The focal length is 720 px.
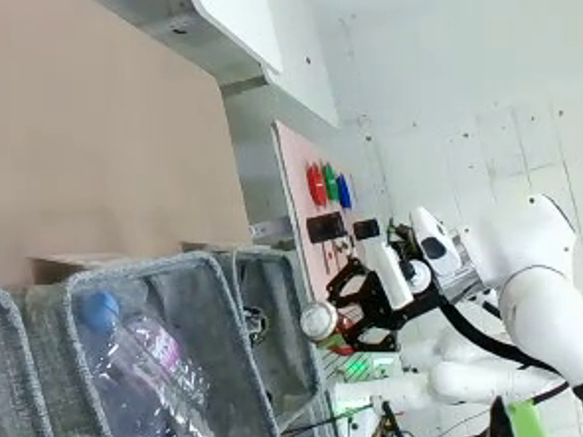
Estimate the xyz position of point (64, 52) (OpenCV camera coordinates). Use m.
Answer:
(-0.233, -0.173, 0.701)

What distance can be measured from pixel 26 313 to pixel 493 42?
11.687 feet

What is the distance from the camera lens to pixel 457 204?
3713 mm

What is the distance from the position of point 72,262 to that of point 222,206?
489 millimetres

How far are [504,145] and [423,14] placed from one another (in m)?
0.821

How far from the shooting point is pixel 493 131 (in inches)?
144.10

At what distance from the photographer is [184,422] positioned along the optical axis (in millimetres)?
708

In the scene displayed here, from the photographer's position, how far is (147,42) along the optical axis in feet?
3.035

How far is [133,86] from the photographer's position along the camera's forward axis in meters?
0.854

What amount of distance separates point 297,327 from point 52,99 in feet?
1.747

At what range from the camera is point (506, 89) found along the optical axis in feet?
11.930

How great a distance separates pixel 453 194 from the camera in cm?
371.5

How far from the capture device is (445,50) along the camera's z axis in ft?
12.161

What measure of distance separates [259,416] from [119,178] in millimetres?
294

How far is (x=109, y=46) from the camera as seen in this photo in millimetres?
809

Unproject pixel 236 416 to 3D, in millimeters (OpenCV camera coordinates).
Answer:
(-57, 205, 725)

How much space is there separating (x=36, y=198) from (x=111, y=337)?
0.138 metres

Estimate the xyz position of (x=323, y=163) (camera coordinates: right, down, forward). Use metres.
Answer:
(0.116, -0.202, 2.610)
